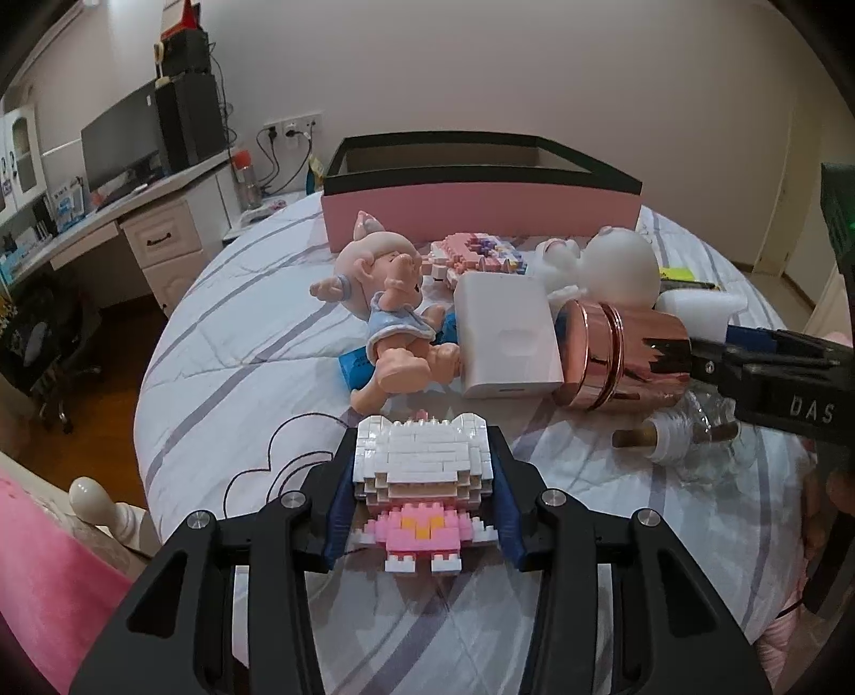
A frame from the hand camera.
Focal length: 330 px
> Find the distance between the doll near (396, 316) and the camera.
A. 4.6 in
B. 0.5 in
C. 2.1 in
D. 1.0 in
A
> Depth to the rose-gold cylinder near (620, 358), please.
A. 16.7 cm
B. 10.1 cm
B
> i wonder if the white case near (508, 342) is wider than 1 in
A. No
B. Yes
B
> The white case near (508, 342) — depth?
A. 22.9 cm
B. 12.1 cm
B
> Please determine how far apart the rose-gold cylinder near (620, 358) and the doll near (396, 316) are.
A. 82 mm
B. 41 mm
A
